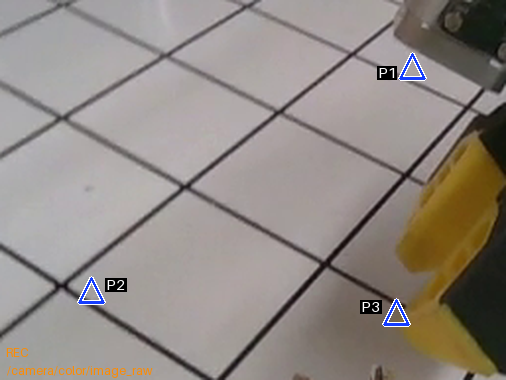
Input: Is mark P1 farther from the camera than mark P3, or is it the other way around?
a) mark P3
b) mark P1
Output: b
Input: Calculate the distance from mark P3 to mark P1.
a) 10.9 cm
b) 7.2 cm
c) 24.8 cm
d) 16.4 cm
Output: c
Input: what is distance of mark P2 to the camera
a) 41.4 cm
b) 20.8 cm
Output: a
